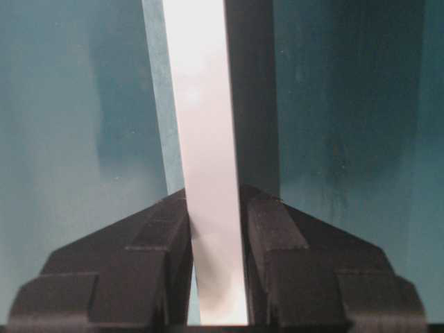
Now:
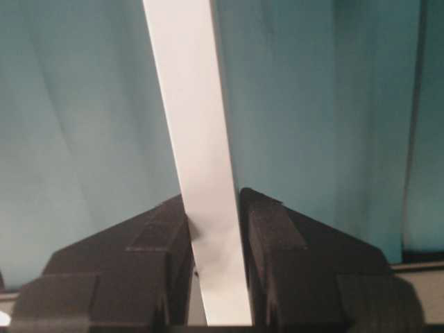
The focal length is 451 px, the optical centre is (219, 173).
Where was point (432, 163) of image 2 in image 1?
out of view
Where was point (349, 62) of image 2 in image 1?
out of view
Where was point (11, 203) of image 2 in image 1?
out of view
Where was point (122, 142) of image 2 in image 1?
out of view
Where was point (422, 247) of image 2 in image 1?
out of view
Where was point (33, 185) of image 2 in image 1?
out of view
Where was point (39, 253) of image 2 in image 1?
out of view
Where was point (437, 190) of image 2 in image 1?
out of view
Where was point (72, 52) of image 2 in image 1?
out of view
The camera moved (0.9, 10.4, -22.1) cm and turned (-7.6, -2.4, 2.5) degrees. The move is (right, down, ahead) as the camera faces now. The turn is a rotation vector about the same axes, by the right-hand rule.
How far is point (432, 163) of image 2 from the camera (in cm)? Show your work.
In image 1: out of view, so can't triangulate
Depth by eye: about 43.5 cm
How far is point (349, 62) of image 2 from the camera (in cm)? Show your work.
In image 1: out of view, so can't triangulate
Depth by eye: about 39.9 cm
